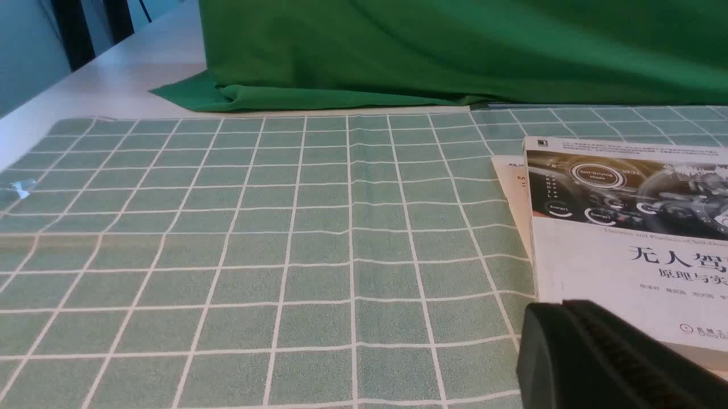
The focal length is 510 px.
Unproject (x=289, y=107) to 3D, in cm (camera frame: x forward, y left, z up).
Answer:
(54.9, 8.2, 11.1)

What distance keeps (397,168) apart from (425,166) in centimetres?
2.5

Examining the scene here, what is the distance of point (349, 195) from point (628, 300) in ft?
0.697

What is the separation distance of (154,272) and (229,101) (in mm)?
272

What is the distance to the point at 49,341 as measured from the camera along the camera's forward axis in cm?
28.0

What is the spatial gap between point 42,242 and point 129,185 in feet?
0.275

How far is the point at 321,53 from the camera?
0.531 metres

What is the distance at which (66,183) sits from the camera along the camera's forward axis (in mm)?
421

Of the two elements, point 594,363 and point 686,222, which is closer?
point 594,363

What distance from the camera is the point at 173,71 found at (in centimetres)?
65.0

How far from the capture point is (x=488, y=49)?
54.1 cm

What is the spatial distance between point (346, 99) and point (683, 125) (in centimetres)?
35.1

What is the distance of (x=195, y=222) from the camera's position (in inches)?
14.79

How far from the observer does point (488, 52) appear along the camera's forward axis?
0.543 metres

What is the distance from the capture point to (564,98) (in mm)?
574

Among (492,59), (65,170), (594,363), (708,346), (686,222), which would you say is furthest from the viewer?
(492,59)

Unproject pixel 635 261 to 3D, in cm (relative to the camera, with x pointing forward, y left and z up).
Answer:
(29.7, -15.5, -2.9)

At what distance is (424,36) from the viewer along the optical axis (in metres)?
0.530

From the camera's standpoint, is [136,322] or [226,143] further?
[226,143]

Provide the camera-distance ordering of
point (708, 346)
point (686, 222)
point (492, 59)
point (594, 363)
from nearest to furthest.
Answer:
point (594, 363), point (708, 346), point (686, 222), point (492, 59)

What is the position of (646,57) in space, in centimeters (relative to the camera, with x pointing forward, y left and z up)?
(56.4, -30.6, 16.8)

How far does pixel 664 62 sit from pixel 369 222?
1.355 feet

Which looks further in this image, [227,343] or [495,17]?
[495,17]
